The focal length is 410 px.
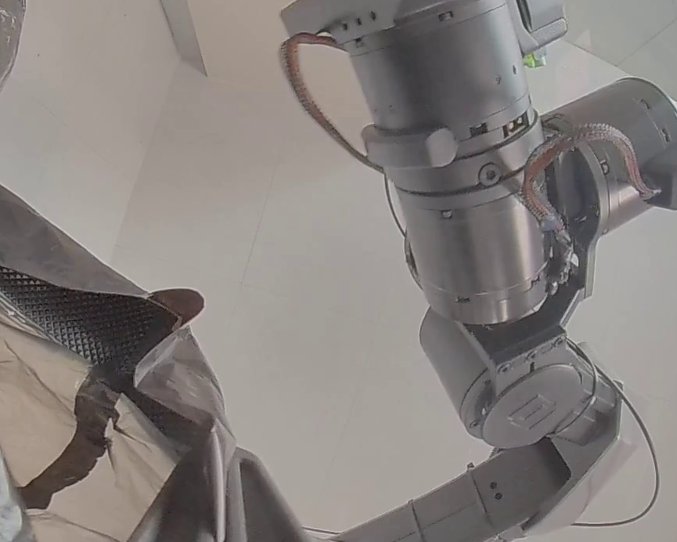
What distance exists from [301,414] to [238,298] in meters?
0.37

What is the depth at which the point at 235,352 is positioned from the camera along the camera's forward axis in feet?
3.59

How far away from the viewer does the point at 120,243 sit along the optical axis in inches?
41.82

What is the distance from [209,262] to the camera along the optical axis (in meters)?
1.10

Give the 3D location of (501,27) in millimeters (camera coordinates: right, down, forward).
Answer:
(53, -71, 112)

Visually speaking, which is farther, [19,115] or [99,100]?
[99,100]

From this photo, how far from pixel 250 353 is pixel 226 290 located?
0.19m

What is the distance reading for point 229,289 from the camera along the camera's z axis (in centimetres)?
110.4

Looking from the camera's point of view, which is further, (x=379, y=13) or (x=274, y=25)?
(x=274, y=25)

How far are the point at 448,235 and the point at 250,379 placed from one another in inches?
40.74

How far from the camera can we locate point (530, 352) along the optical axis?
0.16m

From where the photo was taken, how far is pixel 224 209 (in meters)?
1.12

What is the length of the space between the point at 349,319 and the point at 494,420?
974mm

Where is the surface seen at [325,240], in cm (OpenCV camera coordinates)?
(-3.6, -8.6, 115.3)

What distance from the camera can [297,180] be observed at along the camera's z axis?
45.42 inches

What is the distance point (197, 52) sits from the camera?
3.513ft

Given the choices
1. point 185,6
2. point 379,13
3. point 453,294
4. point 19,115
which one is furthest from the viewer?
point 185,6

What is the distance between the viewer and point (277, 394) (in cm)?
110.1

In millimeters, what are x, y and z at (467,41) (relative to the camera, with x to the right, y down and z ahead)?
(41, -65, 111)

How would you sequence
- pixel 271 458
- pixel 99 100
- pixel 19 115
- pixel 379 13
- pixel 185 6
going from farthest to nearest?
pixel 271 458 > pixel 185 6 > pixel 99 100 > pixel 19 115 > pixel 379 13

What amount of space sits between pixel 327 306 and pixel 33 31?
3.097 ft

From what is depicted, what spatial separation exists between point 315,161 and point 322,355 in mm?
550
